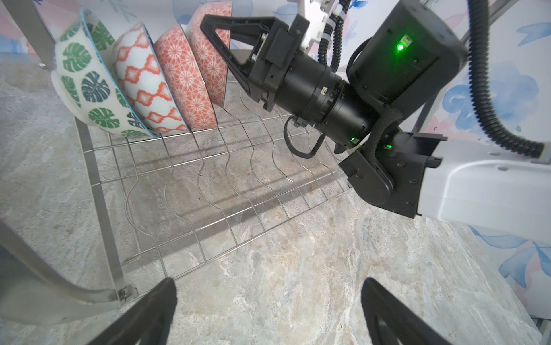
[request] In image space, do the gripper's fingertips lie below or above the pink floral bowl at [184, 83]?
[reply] The gripper's fingertips appear below the pink floral bowl at [184, 83] in the photo.
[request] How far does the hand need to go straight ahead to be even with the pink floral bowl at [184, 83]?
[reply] About 6.4 inches, forward only.
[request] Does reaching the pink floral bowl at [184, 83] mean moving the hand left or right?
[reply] Should be left.
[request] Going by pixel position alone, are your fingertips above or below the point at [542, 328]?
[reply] In the shot, the fingertips are above the point at [542, 328].
